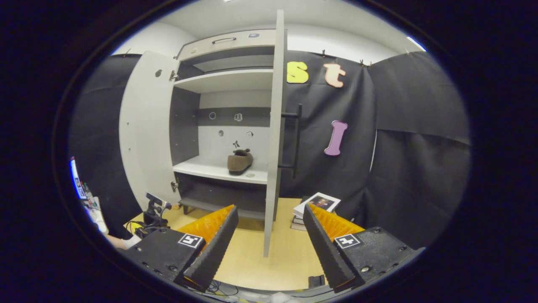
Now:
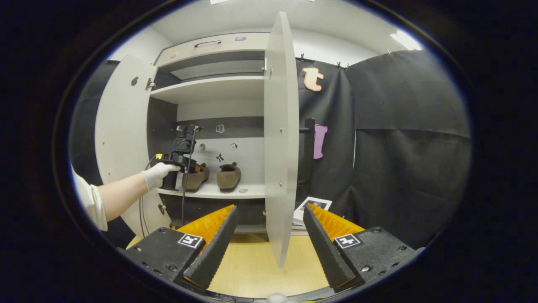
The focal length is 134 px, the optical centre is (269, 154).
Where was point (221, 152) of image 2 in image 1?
[237, 138]
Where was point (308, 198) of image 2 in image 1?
[317, 194]
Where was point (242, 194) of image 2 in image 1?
[248, 178]
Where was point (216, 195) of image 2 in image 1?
[225, 176]
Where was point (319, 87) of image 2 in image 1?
[341, 84]
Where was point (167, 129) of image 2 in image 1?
[189, 115]
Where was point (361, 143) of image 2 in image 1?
[381, 144]
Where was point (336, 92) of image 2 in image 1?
[358, 89]
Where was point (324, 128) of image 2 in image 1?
[344, 125]
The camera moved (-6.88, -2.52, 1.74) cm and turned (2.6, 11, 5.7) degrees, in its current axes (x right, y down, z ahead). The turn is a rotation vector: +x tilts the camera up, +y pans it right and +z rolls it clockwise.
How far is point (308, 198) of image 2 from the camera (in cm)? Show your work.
In image 1: (317, 194)
Lens distortion: too large to triangulate
Depth ~ 81.2 cm
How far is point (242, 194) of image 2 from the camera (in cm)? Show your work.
In image 1: (248, 178)
Lens distortion: too large to triangulate
Depth ~ 45.6 cm
